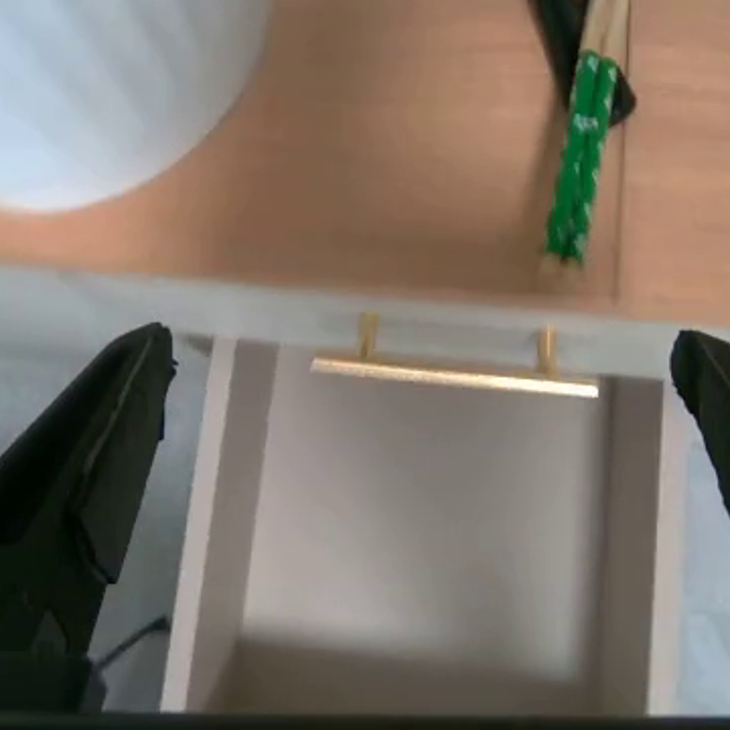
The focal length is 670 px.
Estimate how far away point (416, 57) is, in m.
0.26
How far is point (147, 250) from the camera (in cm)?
24.9
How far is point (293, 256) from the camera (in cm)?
24.6
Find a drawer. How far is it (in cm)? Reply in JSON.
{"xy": [432, 544], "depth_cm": 60.7}
